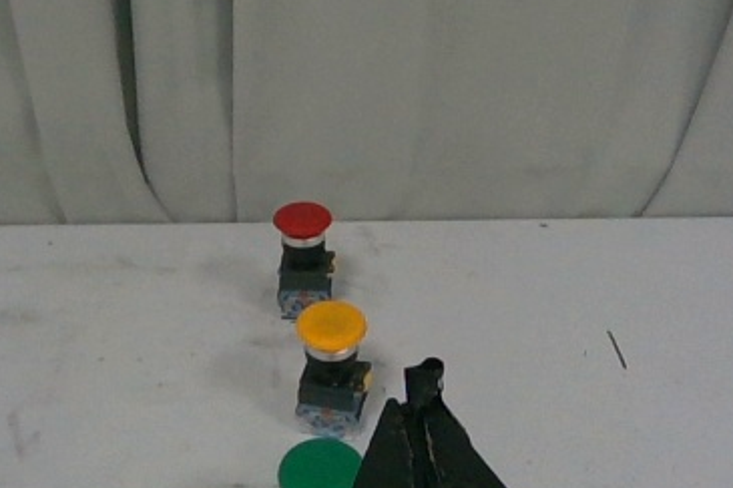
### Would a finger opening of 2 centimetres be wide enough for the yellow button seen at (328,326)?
Nope

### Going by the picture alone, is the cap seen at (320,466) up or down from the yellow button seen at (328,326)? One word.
Down

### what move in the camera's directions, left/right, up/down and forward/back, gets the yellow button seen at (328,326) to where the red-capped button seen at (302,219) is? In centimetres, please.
Left: 1.5 centimetres, up: 5.8 centimetres, forward: 9.8 centimetres

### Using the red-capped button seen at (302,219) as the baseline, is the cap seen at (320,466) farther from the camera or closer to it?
Closer

